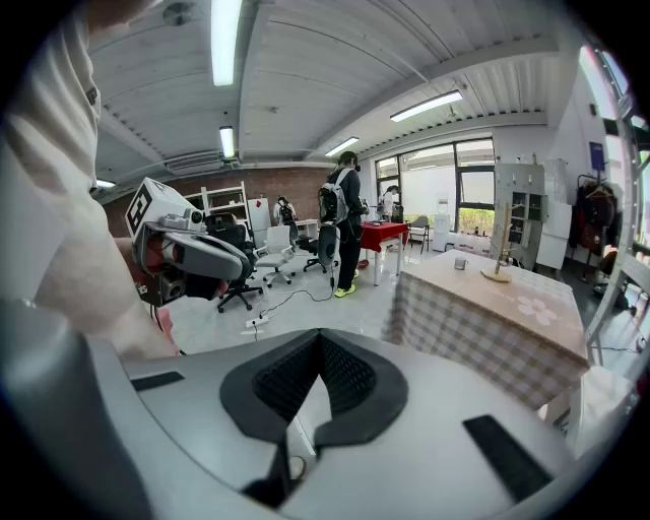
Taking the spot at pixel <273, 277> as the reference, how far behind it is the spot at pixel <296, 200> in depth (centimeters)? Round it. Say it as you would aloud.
Two hundred thirty-three centimetres.
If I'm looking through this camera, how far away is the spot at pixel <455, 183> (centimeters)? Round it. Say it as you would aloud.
Two hundred eighty centimetres.
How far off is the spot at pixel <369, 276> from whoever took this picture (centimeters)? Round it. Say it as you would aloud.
Two hundred thirty-four centimetres.
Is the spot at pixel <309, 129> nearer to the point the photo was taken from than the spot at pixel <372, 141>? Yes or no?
Yes.
